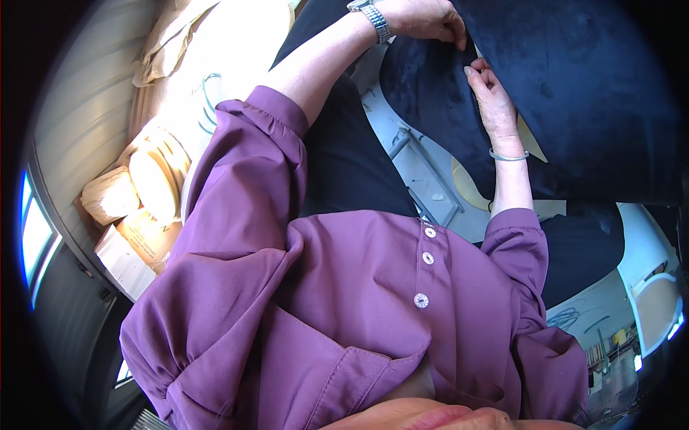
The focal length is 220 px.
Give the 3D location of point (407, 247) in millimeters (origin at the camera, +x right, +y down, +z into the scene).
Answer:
(39, 22, 184)

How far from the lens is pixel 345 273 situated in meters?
0.19

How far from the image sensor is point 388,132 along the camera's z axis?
0.62 metres

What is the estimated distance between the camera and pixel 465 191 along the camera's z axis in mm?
694

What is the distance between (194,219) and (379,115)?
0.59 metres

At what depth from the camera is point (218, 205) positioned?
14.6 cm

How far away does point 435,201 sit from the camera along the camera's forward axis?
746 millimetres

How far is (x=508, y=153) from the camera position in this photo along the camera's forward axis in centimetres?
24.8

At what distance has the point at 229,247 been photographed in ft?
0.42

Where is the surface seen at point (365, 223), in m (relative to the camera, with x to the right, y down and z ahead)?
(0.004, 0.002, 0.212)

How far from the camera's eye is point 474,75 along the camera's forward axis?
0.788ft

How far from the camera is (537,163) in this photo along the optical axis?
0.30 m

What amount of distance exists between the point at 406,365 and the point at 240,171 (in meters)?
0.19

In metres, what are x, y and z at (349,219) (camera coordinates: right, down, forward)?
(-0.012, -0.003, 0.221)
